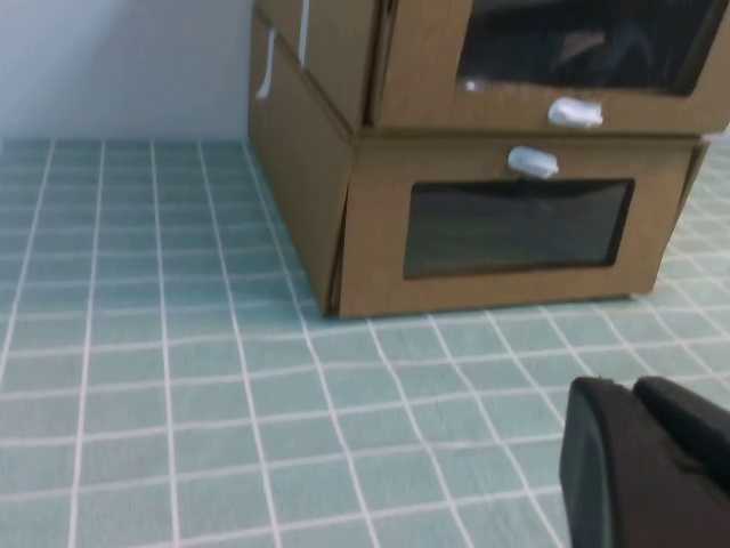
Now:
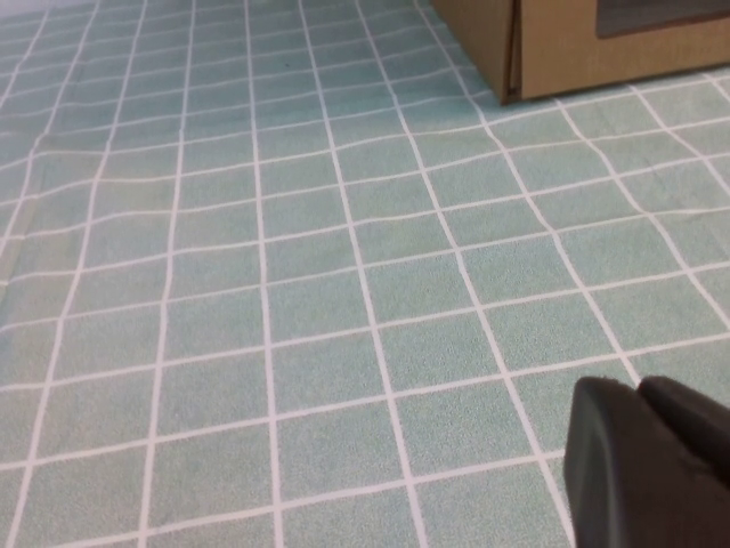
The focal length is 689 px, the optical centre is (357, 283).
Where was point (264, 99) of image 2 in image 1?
[104, 279]
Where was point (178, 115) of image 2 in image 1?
[14, 285]
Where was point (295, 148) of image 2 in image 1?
[129, 337]
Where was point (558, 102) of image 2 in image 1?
[369, 322]
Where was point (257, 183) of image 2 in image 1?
[84, 371]
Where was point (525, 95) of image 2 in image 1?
[342, 315]
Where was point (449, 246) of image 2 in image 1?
[258, 460]
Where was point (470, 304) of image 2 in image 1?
[269, 524]
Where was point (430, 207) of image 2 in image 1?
[247, 416]
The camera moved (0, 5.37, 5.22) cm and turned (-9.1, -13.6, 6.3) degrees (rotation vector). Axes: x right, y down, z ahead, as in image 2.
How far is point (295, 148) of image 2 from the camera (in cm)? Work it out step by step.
In image 1: (129, 337)
Lens distortion: small
With the camera's turn undone = (129, 337) rotated by (9.1, 13.6, -6.3) degrees = (301, 242)
Shift in y = 242 - 148 = 94 px
Pixels from centre = 242 - 283 = -41 px
Depth = (focal length * move down - pixels from centre * move ahead) / shift = (689 * 5.37 - (-41) * 5.22) / 94 = (3699.93 - (-214.02)) / 94 = 3913.95 / 94 = 41.6 cm
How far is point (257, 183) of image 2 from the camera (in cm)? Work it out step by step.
In image 1: (84, 371)
Lens distortion: small
With the camera's turn undone = (84, 371) rotated by (9.1, 13.6, -6.3) degrees = (266, 278)
Shift in y = 278 - 183 = 95 px
Pixels from centre = 278 - 283 = -5 px
Depth = (focal length * move down - pixels from centre * move ahead) / shift = (689 * 5.37 - (-5) * 5.22) / 95 = (3699.93 - (-26.1)) / 95 = 3726.03 / 95 = 39.2 cm
